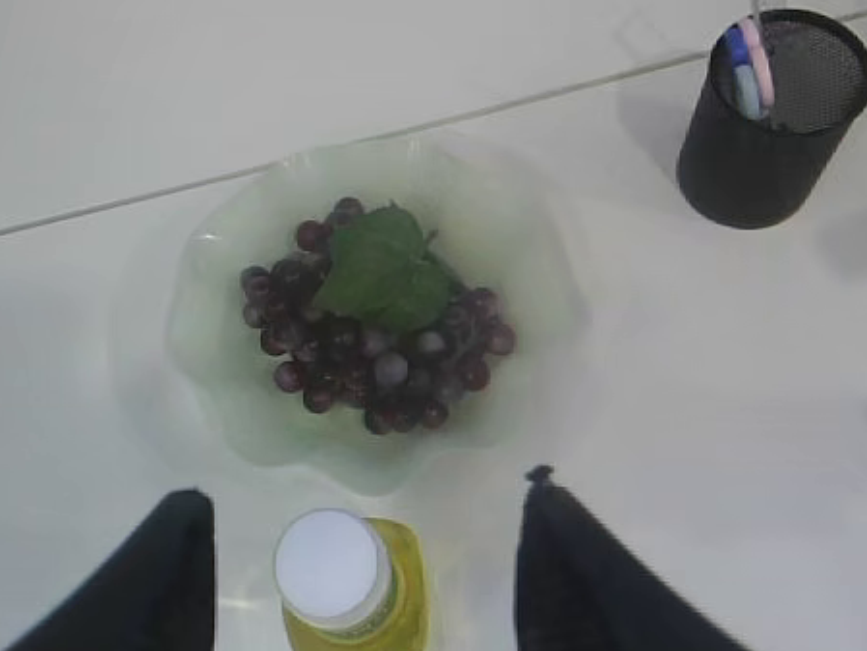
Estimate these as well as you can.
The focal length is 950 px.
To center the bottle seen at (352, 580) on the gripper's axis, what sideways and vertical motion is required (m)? Left by 0.001 meters and down by 0.135 meters
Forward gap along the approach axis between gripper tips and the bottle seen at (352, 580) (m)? Approx. 0.174 meters
